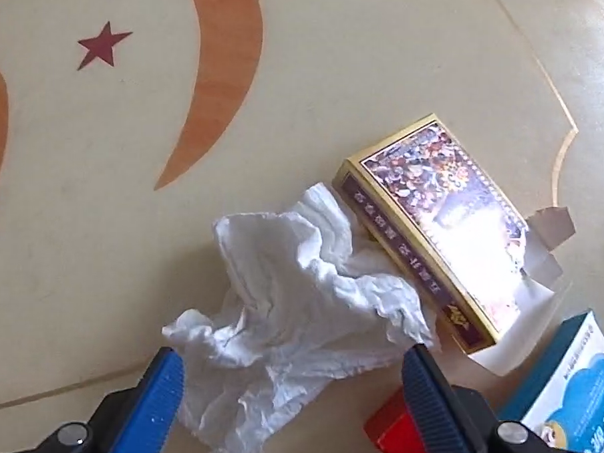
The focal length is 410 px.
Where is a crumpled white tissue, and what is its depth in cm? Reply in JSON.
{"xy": [296, 316], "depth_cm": 14.4}
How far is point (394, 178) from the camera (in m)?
0.153
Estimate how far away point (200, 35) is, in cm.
20.8
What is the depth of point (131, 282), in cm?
18.8
